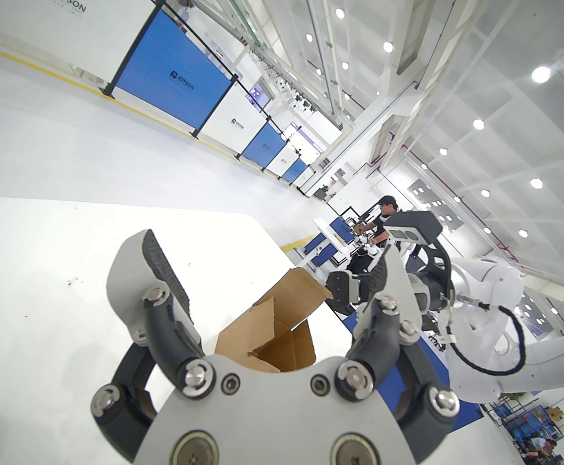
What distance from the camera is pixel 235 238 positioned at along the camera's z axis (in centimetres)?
58.6

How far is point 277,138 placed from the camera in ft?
16.143

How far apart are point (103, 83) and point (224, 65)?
1.660 m

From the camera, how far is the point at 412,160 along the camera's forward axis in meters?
5.937

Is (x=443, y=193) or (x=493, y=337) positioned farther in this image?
(x=443, y=193)

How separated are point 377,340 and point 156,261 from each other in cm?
9.1

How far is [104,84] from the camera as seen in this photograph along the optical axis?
7.159 feet

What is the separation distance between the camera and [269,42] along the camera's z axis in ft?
17.076

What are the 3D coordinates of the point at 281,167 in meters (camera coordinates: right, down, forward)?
(0.199, -1.940, 5.775)

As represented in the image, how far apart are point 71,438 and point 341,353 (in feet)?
1.826

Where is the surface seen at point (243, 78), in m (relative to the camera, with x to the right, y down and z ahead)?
(-0.762, -3.960, 5.081)

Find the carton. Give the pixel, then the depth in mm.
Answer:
(283, 326), 311 mm

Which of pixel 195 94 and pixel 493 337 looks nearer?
pixel 493 337

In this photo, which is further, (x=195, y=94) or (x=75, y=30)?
(x=195, y=94)

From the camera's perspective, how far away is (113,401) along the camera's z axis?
0.060 m

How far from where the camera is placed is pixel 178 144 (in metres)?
2.777

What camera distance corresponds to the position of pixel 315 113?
19.042 ft

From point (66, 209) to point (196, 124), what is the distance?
3728 mm
